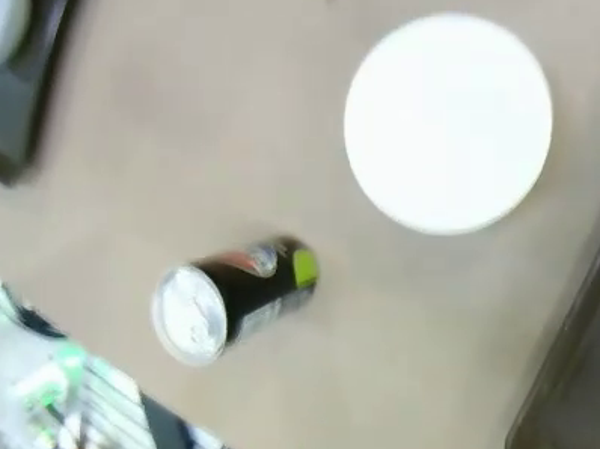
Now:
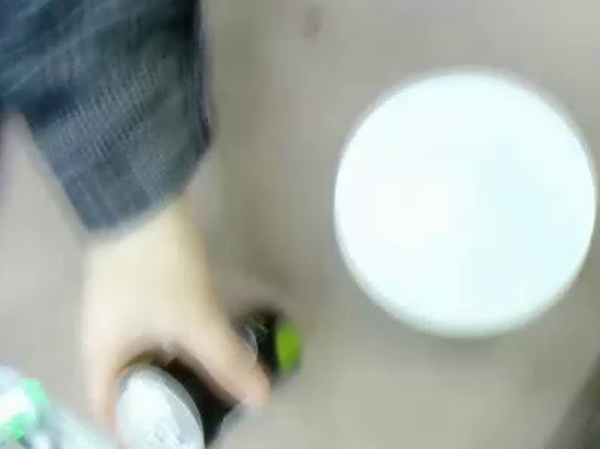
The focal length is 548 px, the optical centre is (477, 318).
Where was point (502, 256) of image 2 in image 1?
[479, 163]
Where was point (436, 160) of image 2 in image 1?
[423, 89]
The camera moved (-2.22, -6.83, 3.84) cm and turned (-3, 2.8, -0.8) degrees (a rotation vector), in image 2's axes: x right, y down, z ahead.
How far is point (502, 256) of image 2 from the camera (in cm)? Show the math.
Same point in image 1: (479, 163)
Lens distortion: small
Without the rotation = (479, 163) rotated by (3, -2.8, 0.8) degrees = (454, 131)
Parallax in y = 131 − 256 = -125 px
Pixels from centre = 131 − 318 = -187 px
Depth = (focal length × move down − pixels from centre × move ahead) / parallax = (548 × (-6.83) − (-187) × 3.84) / (-125) = (-3742.84 − (-718.08)) / (-125) = -3024.76 / (-125) = 24.2 cm
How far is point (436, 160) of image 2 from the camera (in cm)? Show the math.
Same point in image 1: (423, 89)
Lens distortion: too large to triangulate
Depth by eye ≈ 22.4 cm
